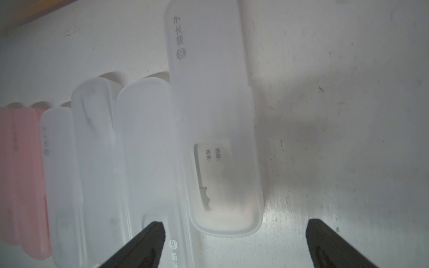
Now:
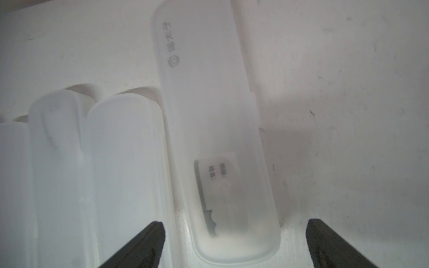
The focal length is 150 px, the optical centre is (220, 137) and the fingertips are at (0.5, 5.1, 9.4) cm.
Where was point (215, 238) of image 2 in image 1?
[208, 211]
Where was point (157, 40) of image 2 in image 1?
[168, 34]
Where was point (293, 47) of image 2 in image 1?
[303, 24]
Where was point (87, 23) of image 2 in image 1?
[113, 18]
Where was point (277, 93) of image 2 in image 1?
[286, 71]
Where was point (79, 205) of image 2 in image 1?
[113, 175]
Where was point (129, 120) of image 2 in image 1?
[151, 102]
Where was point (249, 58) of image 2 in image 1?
[258, 39]
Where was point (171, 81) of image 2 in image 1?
[178, 73]
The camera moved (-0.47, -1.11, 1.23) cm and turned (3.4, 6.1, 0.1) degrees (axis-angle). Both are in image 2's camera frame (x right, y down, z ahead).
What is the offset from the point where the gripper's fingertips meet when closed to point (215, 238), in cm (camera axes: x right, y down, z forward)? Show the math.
Same point in image 1: (208, 211)
Lens distortion: small, but non-square pixels can throw off triangulation
Depth: about 13.2 cm
Right of the camera: about -0.4 cm
Down from the camera: about 8.3 cm
Offset = (right, down, depth) - fingertips = (-0.4, 8.3, 13.2) - (0.5, 5.1, 9.4) = (-0.9, 3.2, 3.8) cm
Is that point where the fingertips would close? no
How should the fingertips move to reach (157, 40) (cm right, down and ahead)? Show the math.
Same point in image 1: (168, 34)
Lens distortion: small
Corrected for the turn = (168, 34) rotated by (-3.4, -6.1, -0.1) degrees = (152, 43)
Shift in x = 152 - 157 = -5 px, too small to triangulate
Depth: about 14.3 cm
Right of the camera: about -6.0 cm
Down from the camera: about -8.6 cm
Offset = (right, down, depth) - fingertips = (-6.0, -8.6, 14.3) - (0.5, 5.1, 9.4) = (-6.5, -13.7, 4.9) cm
Is that point where the fingertips would close? no
